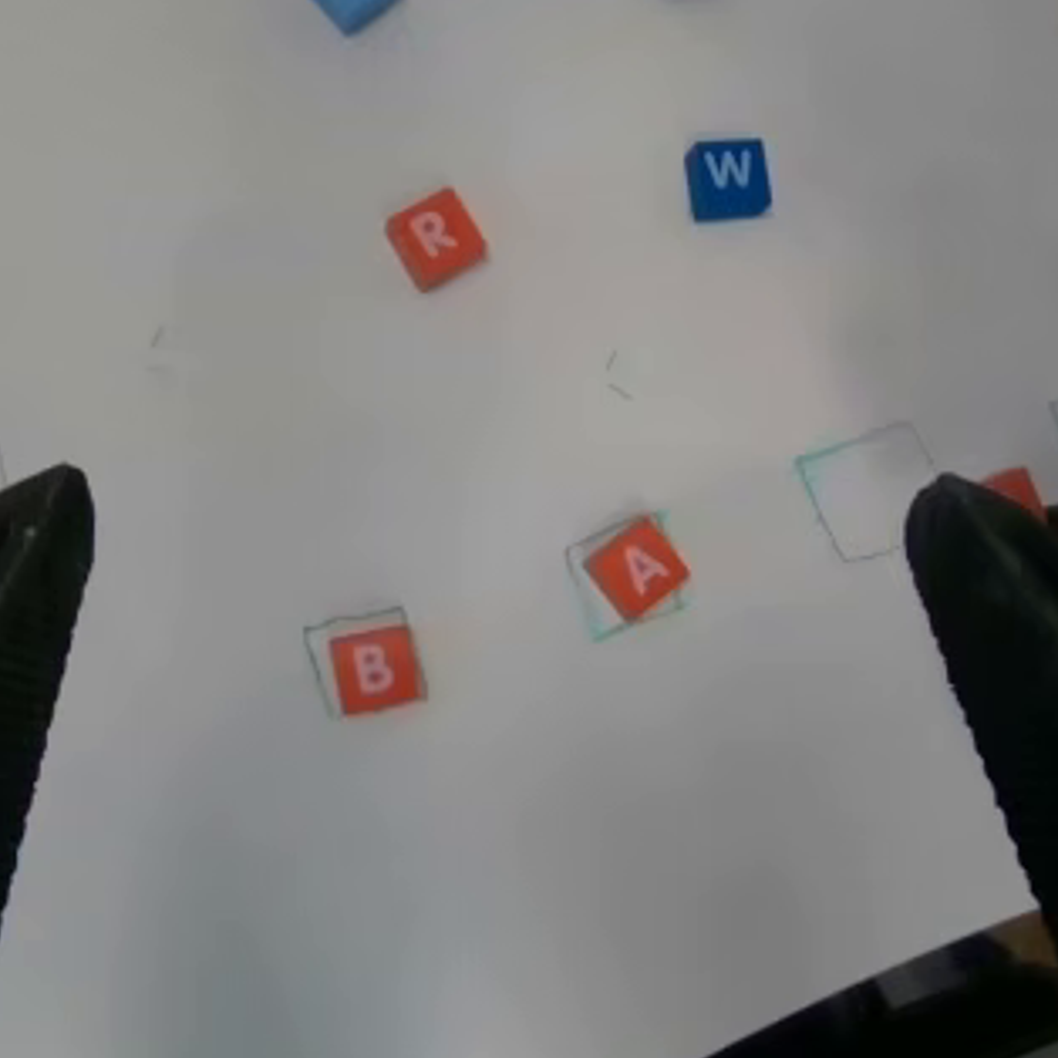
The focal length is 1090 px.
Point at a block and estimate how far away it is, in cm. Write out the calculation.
Location: (439, 244)
Edge pixels: (415, 203), (456, 273)
Span in pixels = √((456 - 415)² + (273 - 203)²) = 81 px
Real span ≈ 3.2 cm
Depth = focal length × real span / span in pixels = 1090 × 3.2 / 81 = 43.1 cm
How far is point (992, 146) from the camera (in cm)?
48.7
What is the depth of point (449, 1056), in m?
0.416
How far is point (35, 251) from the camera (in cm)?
43.4
